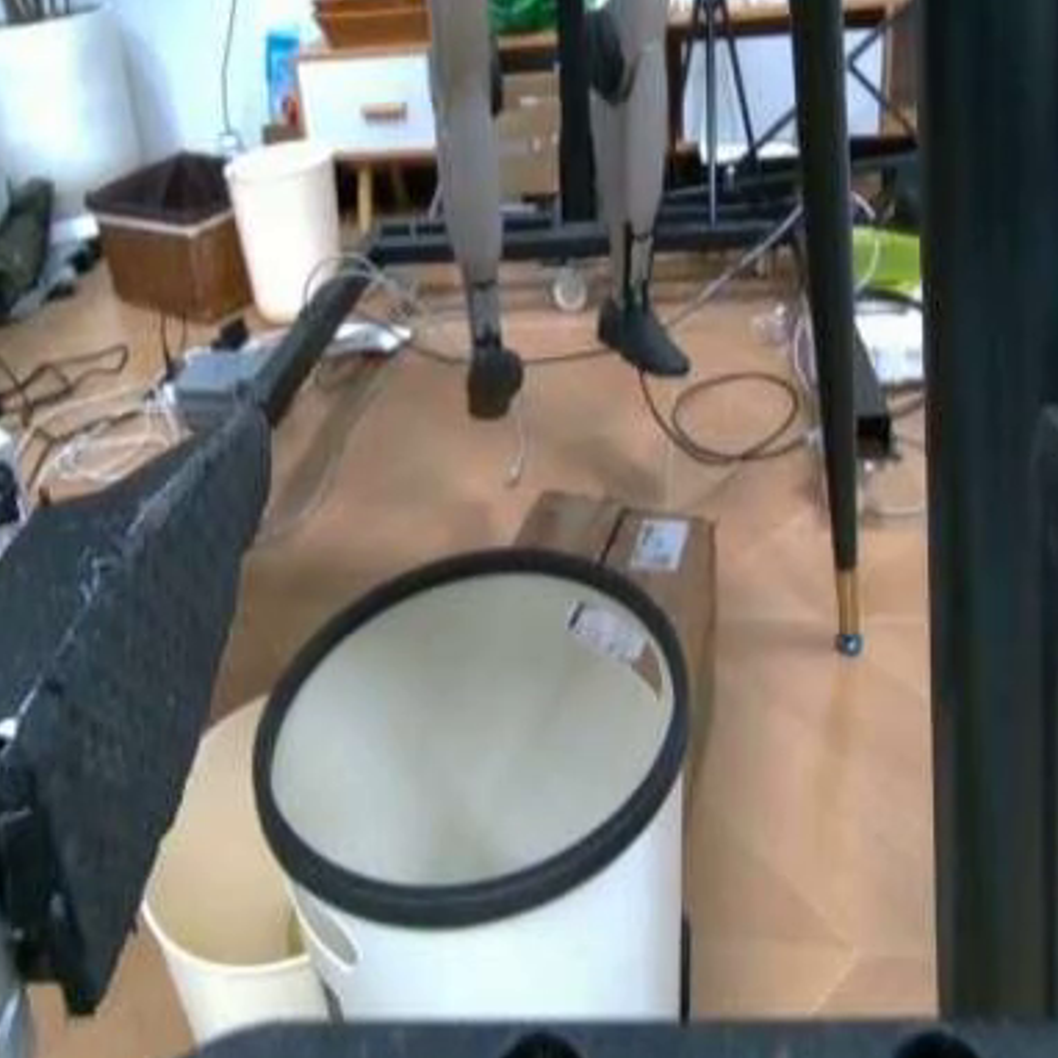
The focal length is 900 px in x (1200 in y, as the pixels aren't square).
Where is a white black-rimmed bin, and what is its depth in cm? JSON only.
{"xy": [474, 738], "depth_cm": 59.8}
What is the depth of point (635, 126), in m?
1.190
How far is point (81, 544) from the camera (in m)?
0.090
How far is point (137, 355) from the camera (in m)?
1.983
